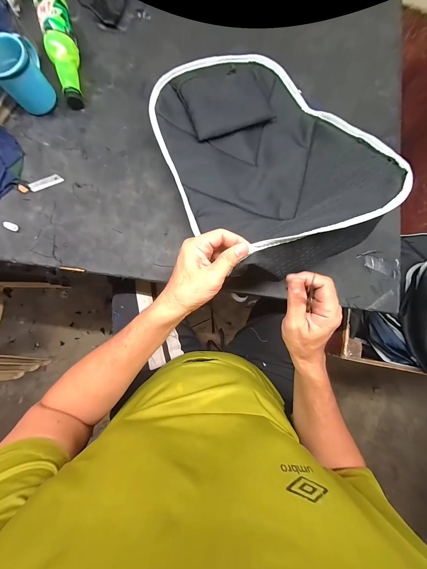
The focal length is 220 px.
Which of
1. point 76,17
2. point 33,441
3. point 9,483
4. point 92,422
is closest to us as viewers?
point 9,483

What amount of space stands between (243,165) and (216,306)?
2.942ft

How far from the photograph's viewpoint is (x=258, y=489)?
199 millimetres

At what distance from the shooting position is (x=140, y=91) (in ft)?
1.480

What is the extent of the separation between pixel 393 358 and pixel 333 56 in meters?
0.775

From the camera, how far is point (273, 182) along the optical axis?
1.248 ft

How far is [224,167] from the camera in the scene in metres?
0.389

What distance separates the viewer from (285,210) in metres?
0.362

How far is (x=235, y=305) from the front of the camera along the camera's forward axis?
1175 mm

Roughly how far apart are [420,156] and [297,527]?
5.473 feet

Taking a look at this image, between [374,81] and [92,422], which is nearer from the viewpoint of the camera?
[92,422]

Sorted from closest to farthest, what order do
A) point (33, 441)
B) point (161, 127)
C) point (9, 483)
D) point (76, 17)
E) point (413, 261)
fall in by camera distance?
point (9, 483) < point (33, 441) < point (161, 127) < point (76, 17) < point (413, 261)

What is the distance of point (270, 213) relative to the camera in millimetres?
366

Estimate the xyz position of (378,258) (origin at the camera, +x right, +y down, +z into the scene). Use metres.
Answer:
(0.331, -0.051, 0.434)

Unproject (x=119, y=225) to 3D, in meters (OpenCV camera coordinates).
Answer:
(-0.178, -0.111, 0.408)

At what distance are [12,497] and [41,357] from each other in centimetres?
116.9

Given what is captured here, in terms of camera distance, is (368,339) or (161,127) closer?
(161,127)

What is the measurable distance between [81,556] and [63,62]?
0.687m

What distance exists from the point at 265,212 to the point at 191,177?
14.3cm

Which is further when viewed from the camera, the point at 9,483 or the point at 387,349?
the point at 387,349

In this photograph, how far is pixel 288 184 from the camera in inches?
14.74

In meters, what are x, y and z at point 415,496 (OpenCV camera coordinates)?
(1.075, 1.128, 1.151)

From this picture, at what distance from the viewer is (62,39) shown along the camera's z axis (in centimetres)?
40.1
